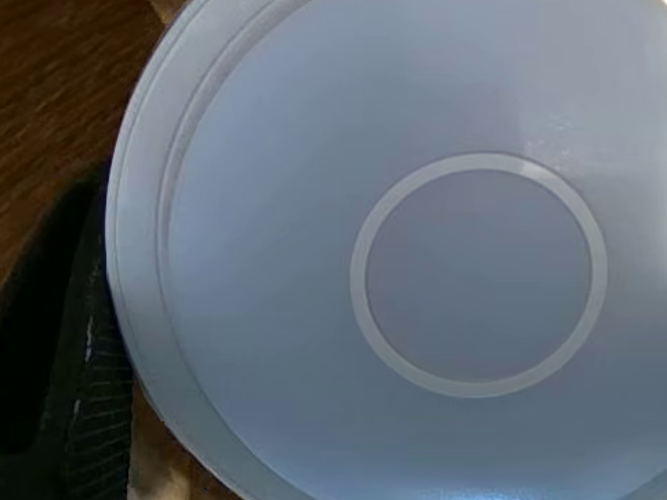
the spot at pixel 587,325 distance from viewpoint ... 0.09 meters
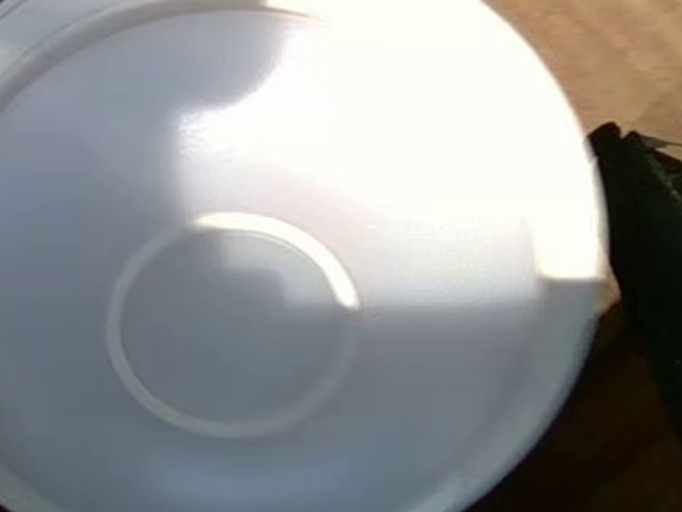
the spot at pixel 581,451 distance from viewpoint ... 0.17 meters
